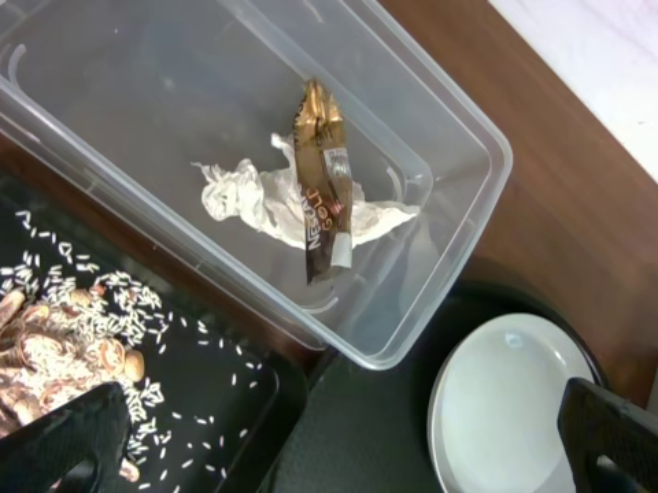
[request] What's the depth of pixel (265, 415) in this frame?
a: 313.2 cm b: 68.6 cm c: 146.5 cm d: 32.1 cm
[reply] d
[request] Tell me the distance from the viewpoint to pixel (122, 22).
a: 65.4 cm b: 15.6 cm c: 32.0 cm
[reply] c
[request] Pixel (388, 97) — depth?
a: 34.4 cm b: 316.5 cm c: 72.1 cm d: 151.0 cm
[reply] a
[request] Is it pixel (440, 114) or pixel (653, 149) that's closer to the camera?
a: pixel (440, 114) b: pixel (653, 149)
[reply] a
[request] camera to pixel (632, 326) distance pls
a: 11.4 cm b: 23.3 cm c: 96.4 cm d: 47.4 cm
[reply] d
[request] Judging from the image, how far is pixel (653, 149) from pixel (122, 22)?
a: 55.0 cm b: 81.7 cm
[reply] a
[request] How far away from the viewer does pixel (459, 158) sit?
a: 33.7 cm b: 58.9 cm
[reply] a
